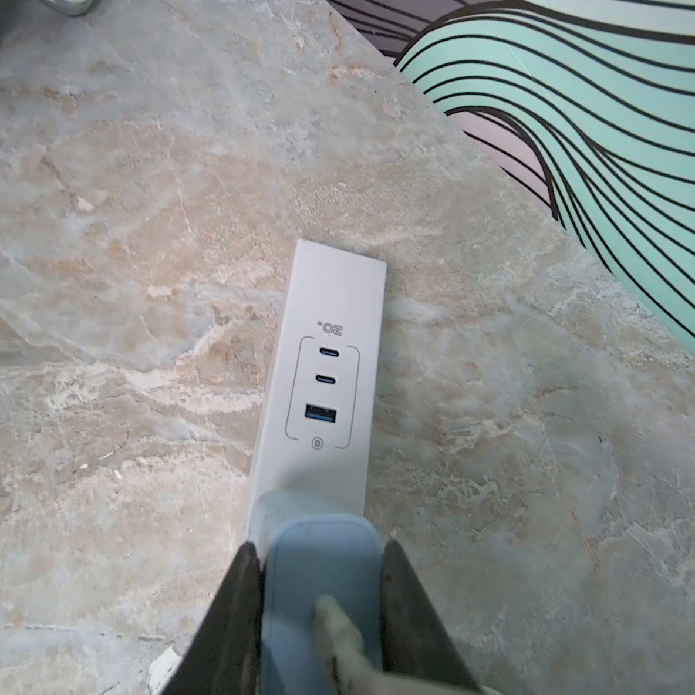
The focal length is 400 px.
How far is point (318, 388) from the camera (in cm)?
16.6
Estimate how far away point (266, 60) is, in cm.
24.7
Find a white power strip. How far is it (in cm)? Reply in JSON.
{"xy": [316, 417], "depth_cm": 16.2}
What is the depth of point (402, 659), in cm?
6.7
